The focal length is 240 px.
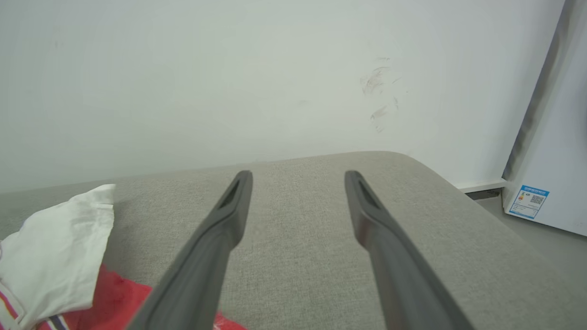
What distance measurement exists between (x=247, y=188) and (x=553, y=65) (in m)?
0.996

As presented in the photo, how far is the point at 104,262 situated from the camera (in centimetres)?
24.9

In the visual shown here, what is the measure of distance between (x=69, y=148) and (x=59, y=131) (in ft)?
0.158

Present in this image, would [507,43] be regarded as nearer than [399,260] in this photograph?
No

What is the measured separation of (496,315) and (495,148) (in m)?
0.798

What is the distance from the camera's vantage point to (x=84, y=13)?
476 millimetres

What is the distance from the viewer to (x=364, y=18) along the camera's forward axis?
0.549 meters

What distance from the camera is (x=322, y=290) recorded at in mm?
217

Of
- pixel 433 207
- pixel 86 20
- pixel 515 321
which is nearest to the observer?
pixel 515 321

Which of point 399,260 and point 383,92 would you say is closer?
point 399,260

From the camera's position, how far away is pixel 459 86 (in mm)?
653

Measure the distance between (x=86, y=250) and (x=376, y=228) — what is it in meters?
0.255

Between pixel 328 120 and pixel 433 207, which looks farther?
pixel 328 120

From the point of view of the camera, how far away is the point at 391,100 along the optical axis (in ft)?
2.115

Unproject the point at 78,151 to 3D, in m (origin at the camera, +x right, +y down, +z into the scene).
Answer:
(-0.566, -0.035, 0.598)

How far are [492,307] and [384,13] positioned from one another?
24.06 inches

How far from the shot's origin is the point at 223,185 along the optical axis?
38.5cm

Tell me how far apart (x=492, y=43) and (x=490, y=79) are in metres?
0.103

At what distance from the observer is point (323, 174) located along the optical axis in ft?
1.336

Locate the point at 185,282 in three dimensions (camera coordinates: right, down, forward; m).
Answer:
(-0.029, 0.031, 0.061)

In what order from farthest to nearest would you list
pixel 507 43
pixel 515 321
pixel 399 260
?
pixel 507 43, pixel 515 321, pixel 399 260

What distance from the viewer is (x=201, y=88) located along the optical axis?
0.570 metres

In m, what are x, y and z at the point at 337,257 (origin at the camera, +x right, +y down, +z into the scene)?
(0.048, 0.100, 0.249)
